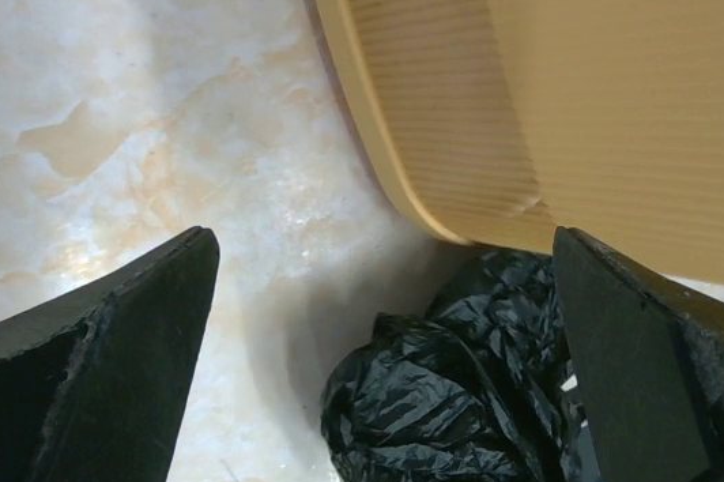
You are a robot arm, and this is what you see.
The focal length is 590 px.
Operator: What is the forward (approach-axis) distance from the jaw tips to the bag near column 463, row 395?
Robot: 19 millimeters.
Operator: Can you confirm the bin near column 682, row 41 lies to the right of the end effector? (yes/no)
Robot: Yes.
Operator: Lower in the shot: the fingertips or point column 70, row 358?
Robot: Point column 70, row 358.
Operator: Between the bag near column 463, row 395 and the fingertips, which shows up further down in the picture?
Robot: The bag near column 463, row 395.
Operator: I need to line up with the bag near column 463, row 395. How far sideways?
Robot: 40 millimeters right.
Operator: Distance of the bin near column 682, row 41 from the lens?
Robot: 158 millimeters.
